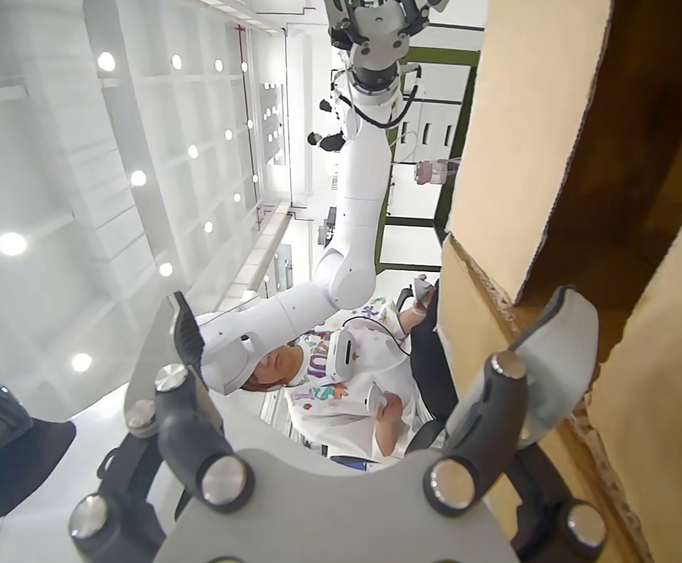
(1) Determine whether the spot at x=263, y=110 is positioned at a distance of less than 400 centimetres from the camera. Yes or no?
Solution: No
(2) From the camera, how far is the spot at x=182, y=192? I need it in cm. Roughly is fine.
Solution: 523 centimetres
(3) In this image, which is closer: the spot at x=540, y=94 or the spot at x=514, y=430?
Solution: The spot at x=514, y=430
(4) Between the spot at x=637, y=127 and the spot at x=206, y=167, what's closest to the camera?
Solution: The spot at x=637, y=127
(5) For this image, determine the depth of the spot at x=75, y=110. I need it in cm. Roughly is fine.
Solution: 352 centimetres
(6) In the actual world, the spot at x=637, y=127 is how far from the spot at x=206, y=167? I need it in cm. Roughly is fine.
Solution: 650 centimetres
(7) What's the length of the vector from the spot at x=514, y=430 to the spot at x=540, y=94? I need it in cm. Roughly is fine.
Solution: 16 centimetres
